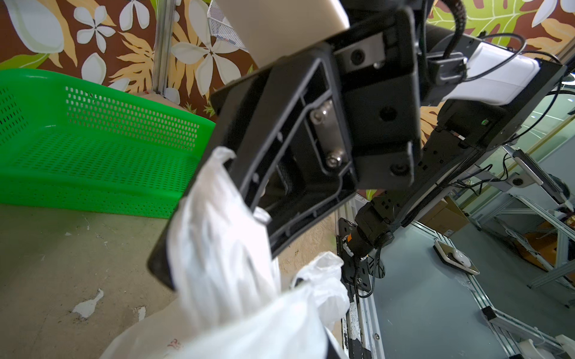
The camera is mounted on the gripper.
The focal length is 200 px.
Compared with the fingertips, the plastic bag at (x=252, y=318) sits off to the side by one centimetre left.
